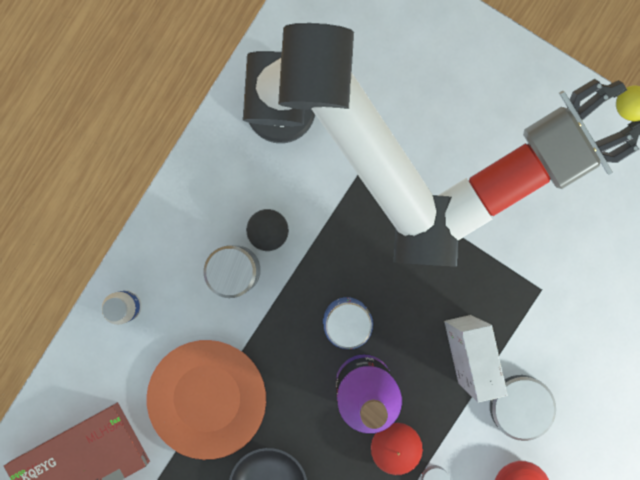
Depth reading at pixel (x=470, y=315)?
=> 1.57 meters
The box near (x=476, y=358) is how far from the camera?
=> 1.38 meters
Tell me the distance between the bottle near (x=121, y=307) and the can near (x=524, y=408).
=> 0.54 meters
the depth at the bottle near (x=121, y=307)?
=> 1.49 meters
